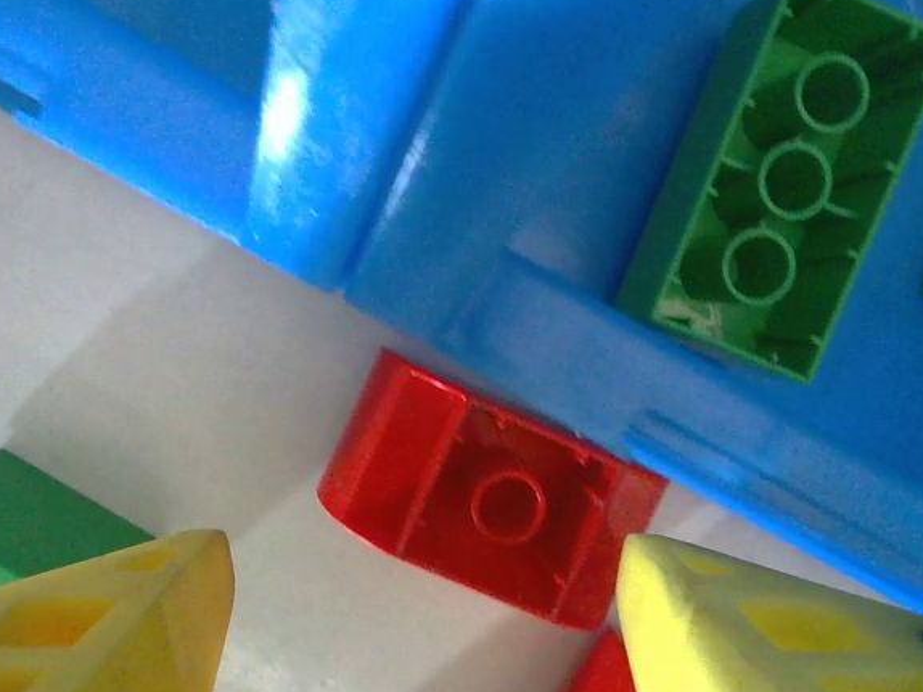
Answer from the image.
If x-coordinates increased from the right edge toward the left edge, would the red lego at 460,485 have a lower x-coordinate than the green brick at 817,94?
Answer: No.
Say the green brick at 817,94 is blown leftward. Does it drift toward the edge or the middle of the image?
Answer: The middle.
If objects were handed over in order from the top of the image to the bottom, which of the green brick at 817,94 or the red lego at 460,485 would be handed over last?
Answer: The red lego.
